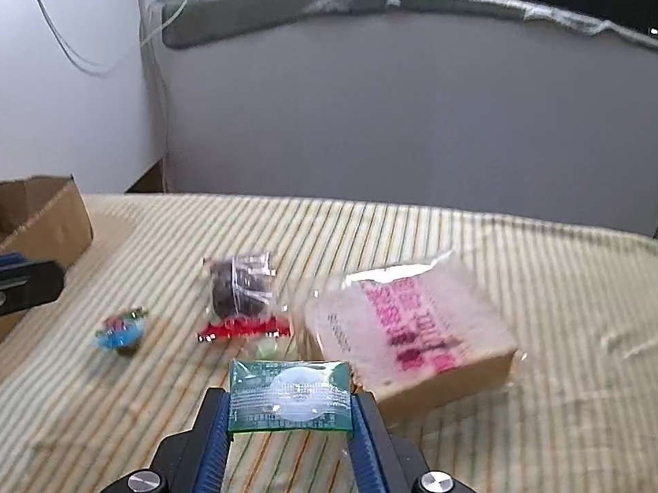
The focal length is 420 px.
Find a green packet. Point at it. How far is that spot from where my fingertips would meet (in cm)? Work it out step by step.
Where the fingertips would meet: pixel (287, 411), depth ~ 12.9 cm
Green packet: pixel (290, 391), depth ~ 11.2 cm
Forward = object depth - fingertip depth = 11.2 - 12.9 = -1.7 cm
Right of the fingertips ~ 0.1 cm
Down from the fingertips ~ -1.1 cm
Straight-line distance = sqrt(forward**2 + right**2 + down**2) = sqrt((-1.7)**2 + 0.1**2 + (-1.1)**2) = 2.0 cm
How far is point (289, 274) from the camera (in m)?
0.293
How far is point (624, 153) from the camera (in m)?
0.575
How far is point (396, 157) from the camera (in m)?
0.735
